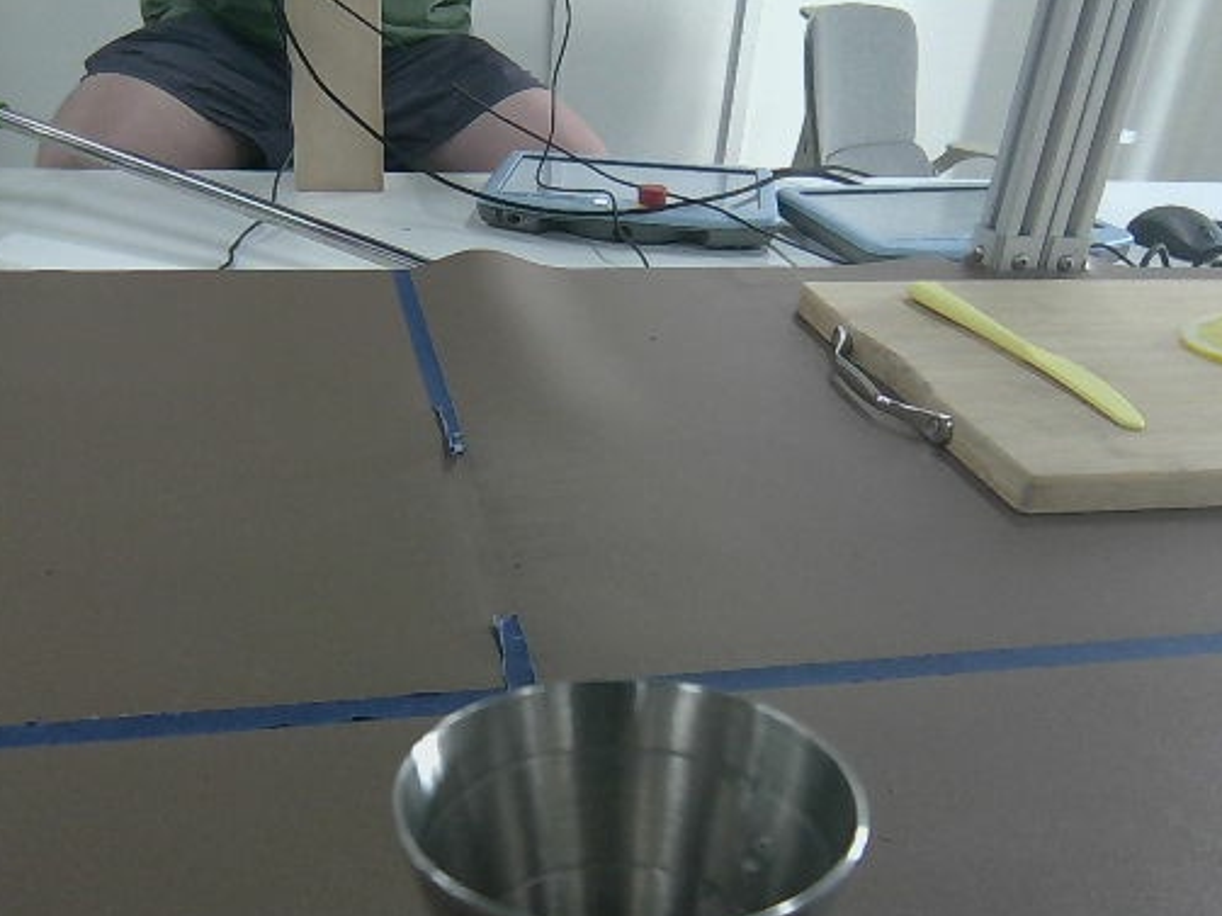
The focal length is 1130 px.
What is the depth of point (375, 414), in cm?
49.1
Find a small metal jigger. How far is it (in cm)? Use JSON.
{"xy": [632, 849], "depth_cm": 17.5}
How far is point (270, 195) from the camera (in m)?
1.180
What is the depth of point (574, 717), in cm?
17.6
